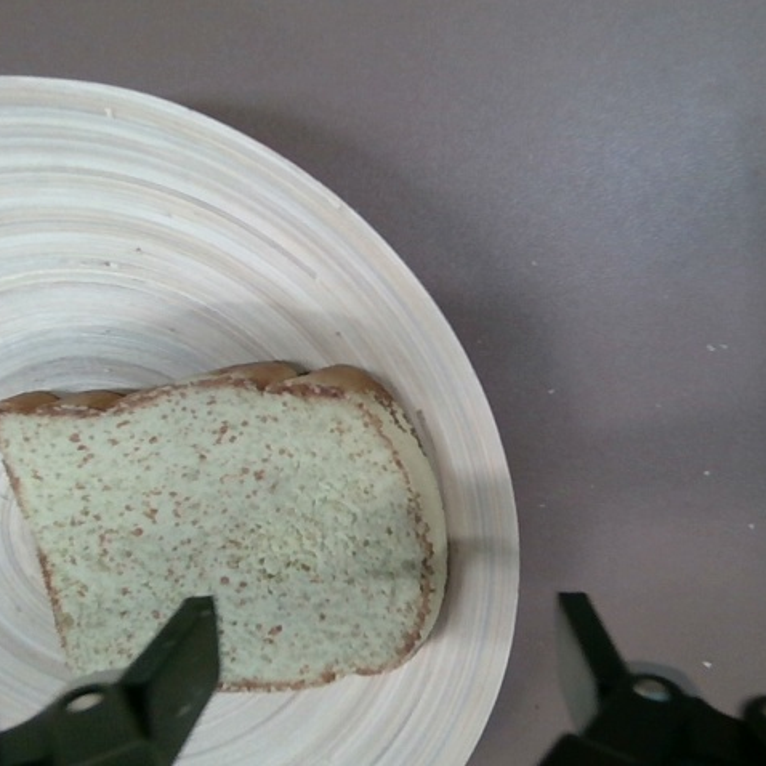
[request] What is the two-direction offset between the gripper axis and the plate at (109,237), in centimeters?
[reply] 9.2 cm left / 10.2 cm up
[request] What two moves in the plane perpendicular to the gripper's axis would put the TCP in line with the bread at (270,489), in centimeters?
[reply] 3.9 cm left / 2.2 cm up
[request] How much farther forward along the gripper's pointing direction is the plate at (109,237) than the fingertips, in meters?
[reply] Approx. 0.049 m
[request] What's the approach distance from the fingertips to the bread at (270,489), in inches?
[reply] Approx. 1.4 in
